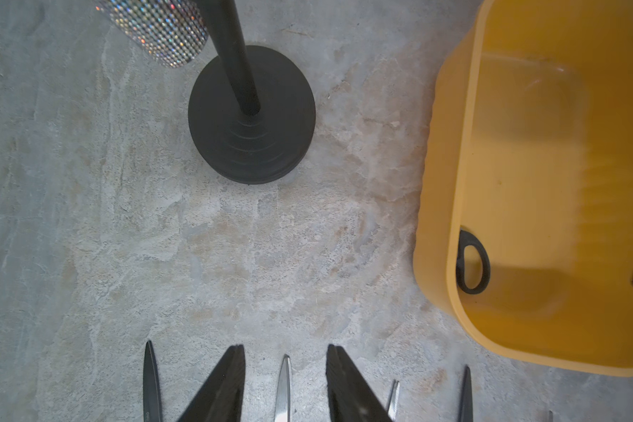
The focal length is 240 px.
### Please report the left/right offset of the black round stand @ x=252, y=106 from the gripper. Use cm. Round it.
left: 3 centimeters

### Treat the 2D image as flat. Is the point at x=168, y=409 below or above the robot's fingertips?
below

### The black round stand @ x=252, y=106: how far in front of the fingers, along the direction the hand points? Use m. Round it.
0.13 meters

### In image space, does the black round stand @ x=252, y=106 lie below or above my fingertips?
above

